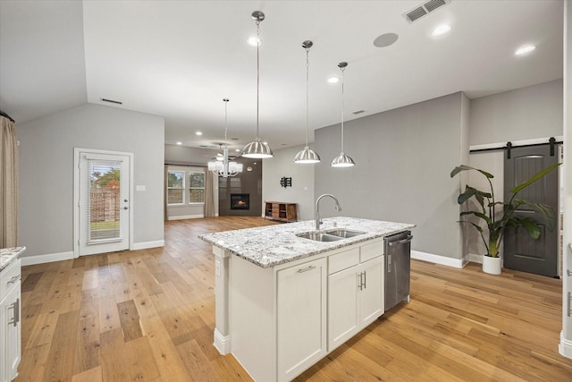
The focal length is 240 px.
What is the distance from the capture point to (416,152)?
451 centimetres

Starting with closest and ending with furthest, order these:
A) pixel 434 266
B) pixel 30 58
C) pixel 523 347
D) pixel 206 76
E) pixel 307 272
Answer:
pixel 307 272, pixel 523 347, pixel 30 58, pixel 206 76, pixel 434 266

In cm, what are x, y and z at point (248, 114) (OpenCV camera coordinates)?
(-86, -172, 533)

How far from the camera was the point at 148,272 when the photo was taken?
386 centimetres

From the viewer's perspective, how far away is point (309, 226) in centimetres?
284

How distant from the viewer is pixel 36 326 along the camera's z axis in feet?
7.72

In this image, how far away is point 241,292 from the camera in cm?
184

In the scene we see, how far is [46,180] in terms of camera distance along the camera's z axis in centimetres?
423

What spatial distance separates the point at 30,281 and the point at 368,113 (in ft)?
21.2

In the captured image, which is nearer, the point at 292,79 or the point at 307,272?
the point at 307,272

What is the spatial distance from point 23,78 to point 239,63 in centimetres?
250

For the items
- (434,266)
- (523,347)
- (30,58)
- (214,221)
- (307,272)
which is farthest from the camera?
(214,221)

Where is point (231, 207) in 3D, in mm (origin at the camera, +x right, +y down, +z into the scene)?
(-2530, 794, 11047)

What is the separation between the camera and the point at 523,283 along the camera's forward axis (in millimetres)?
3465

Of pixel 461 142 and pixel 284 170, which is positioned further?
pixel 284 170

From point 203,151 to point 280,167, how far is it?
3466 mm

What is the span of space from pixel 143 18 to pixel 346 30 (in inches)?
78.1

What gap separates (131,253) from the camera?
4.85m

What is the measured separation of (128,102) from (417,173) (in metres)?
5.66

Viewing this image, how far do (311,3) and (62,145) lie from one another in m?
4.98

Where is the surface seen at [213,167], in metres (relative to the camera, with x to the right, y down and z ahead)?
(-1.81, -0.58, 5.88)

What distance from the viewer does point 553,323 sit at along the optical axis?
2436 mm

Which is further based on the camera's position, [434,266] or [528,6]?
[434,266]
